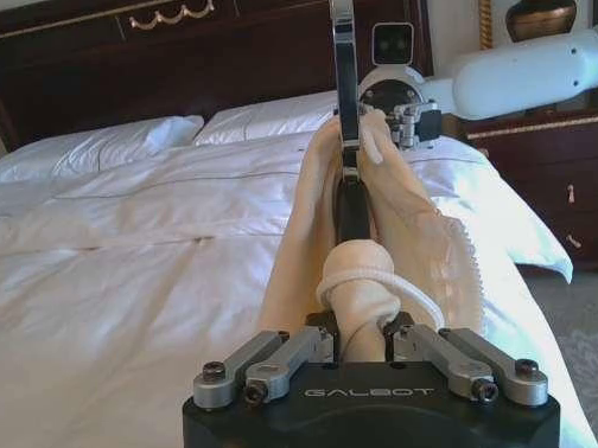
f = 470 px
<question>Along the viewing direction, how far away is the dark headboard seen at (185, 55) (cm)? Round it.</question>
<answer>188</answer>
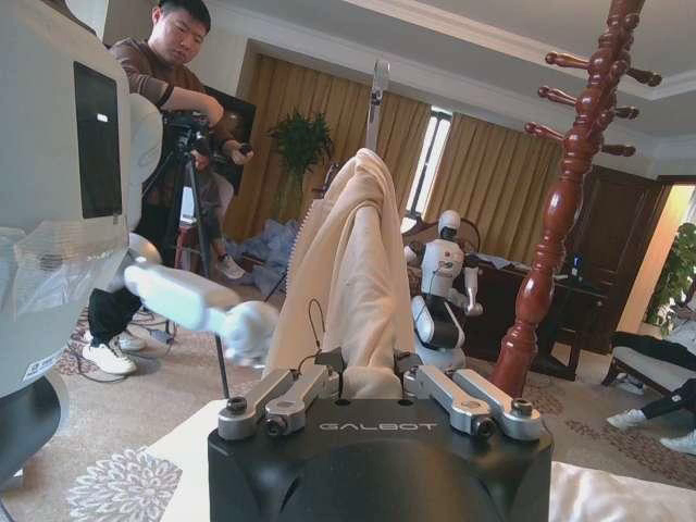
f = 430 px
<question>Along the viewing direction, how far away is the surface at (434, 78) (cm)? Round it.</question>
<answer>438</answer>
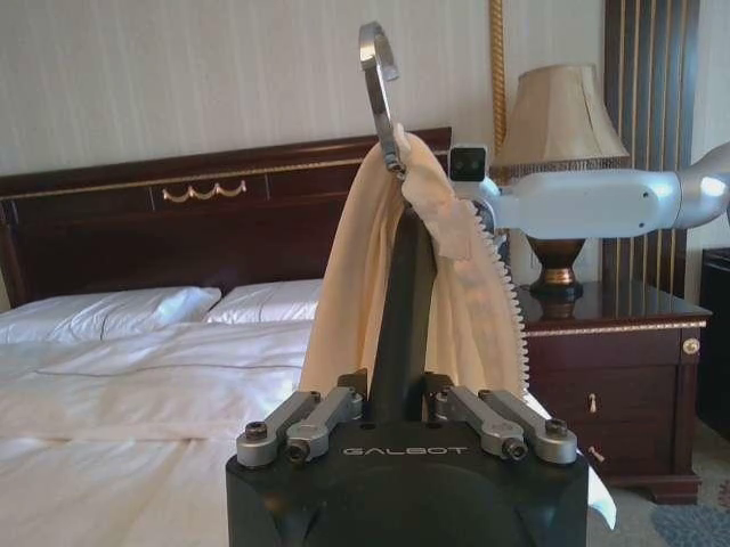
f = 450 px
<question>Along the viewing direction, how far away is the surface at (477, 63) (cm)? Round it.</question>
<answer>165</answer>
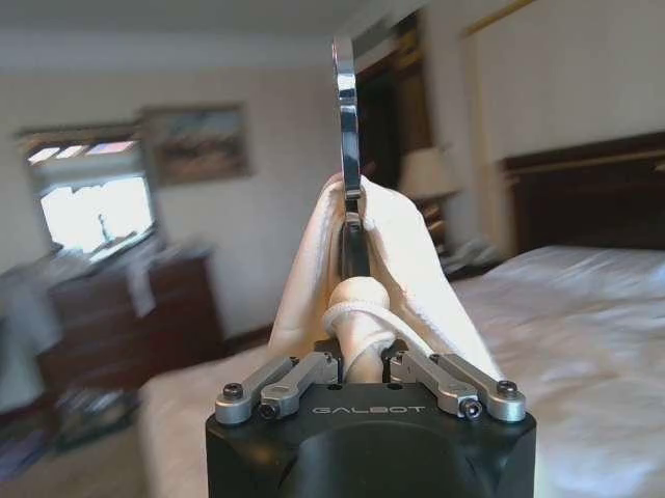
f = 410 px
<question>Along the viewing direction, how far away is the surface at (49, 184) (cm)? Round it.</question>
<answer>277</answer>
